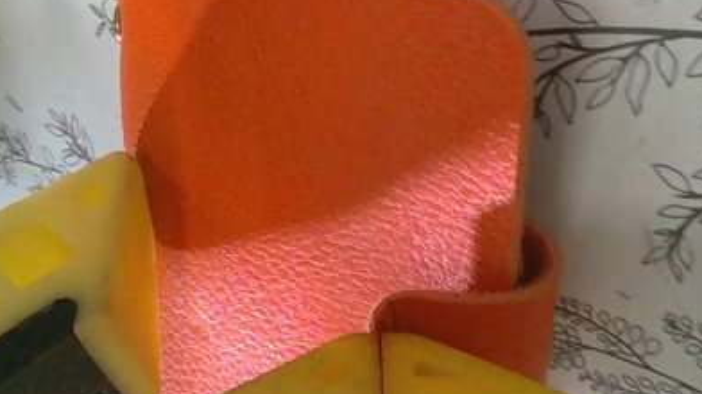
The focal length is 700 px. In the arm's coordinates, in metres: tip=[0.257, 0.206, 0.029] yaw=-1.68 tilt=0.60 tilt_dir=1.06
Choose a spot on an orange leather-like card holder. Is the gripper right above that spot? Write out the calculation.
Orange leather-like card holder: at (325, 113)
Spot straight below the gripper: (444, 308)
Error right in the picture ≈ -0.012 m
Error up in the picture ≈ 0.033 m
Picture right, in the arm's axes = (cos(yaw), sin(yaw)) = (cos(-1.68), sin(-1.68)) = (-0.109, -0.994)
Picture up, in the arm's axes = (-sin(yaw), cos(yaw)) = (0.994, -0.109)
Move = error right × picture right + error up × picture up = -0.012 × (-0.109, -0.994) + 0.033 × (0.994, -0.109) = (0.034, 0.008) m
New position = tip + move = (0.257, 0.206) + (0.034, 0.008) = (0.291, 0.214) m
Length of the move = √(0.034² + 0.008²) = 0.035 m
Lined up (within 0.02 m)? 0.035 ≥ 0.02, so no
